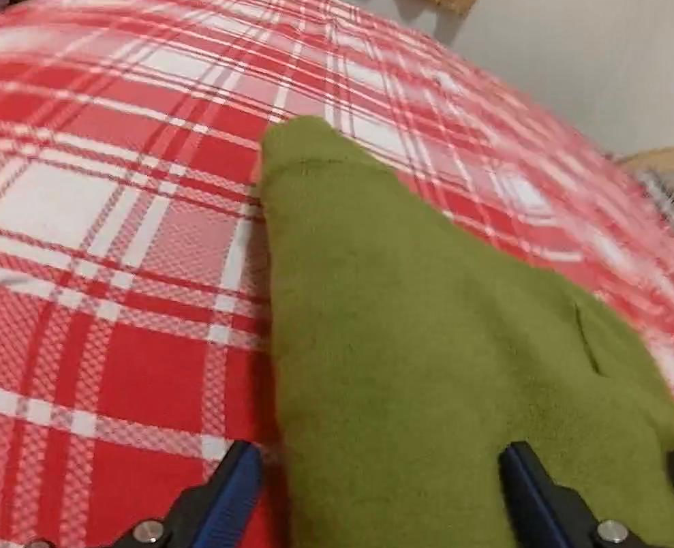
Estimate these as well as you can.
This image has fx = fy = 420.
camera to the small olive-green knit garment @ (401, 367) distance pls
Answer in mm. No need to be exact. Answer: 105 millimetres
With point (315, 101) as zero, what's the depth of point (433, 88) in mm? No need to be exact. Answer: 216 millimetres
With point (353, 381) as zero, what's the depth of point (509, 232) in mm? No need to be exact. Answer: 196 millimetres
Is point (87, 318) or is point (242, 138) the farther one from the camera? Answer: point (242, 138)
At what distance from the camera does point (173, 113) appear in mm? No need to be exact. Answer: 207 millimetres
